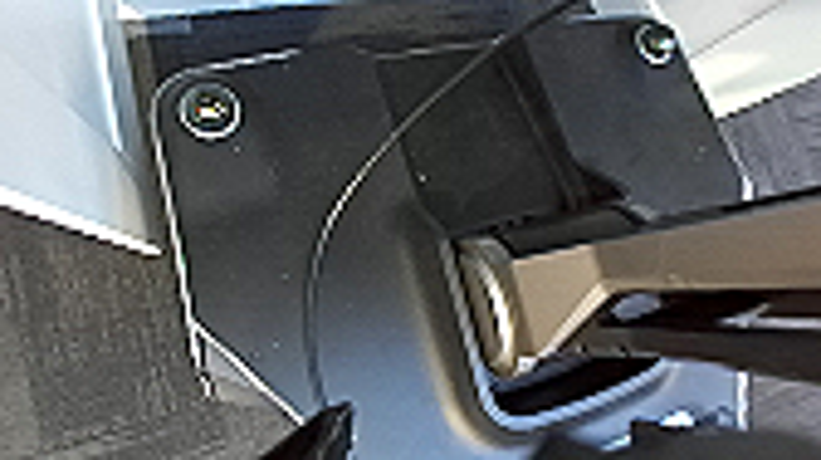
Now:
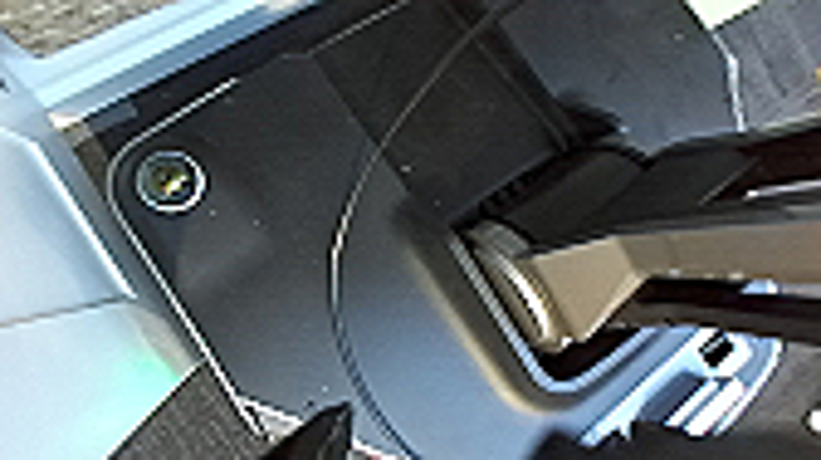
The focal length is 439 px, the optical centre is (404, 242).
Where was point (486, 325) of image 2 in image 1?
[450, 333]
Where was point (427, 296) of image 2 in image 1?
[404, 290]
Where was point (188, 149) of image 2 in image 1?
[236, 90]
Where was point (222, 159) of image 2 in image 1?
[262, 110]
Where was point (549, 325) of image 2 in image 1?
[510, 340]
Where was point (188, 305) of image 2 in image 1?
[181, 221]
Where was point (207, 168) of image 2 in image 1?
[246, 112]
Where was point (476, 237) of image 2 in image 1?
[465, 244]
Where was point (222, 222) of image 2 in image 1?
[241, 160]
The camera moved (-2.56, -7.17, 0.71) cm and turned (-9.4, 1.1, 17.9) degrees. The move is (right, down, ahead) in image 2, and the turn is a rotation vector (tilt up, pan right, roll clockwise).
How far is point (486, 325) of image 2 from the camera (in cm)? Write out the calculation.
Same point in image 1: (450, 333)
Lens distortion: small
Corrected for the turn = (450, 333) rotated by (9.4, -1.1, -17.9) degrees = (455, 244)
Shift in y = 244 - 325 = -81 px
Pixels from centre = 244 - 242 = 2 px
Depth = (focal length * move down - pixels from centre * move ahead) / shift = (439 * (-7.17) - 2 * 0.71) / (-81) = (-3147.63 - 1.42) / (-81) = -3149.05 / (-81) = 38.9 cm
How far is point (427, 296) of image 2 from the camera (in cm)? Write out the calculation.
Same point in image 1: (404, 290)
Lens distortion: small
Corrected for the turn = (404, 290) rotated by (9.4, -1.1, -17.9) degrees = (399, 218)
Shift in y = 218 - 296 = -78 px
Pixels from centre = 218 - 242 = -24 px
Depth = (focal length * move down - pixels from centre * move ahead) / shift = (439 * (-7.17) - (-24) * 0.71) / (-78) = (-3147.63 - (-17.04)) / (-78) = -3130.59 / (-78) = 40.1 cm
